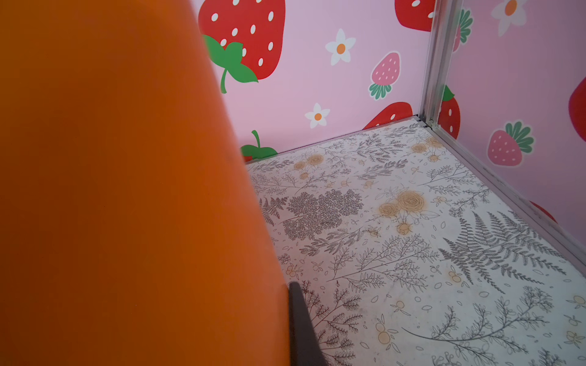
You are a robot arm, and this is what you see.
Which object, the spot at (441, 168) or the spot at (409, 91), has more distance to the camera?
=> spot at (409, 91)
How far is it from the spot at (262, 161) over to the spot at (409, 91) in centimetres?
=> 41.4
What is the Euclidean distance between the spot at (340, 316) and the spot at (441, 168) in centimetres?
=> 31.2
How far does the spot at (407, 232) sit from the spot at (352, 338) in centimetres?
=> 16.5
What's the range from the camera to the spot at (352, 338) in centimetres?
=> 24.7
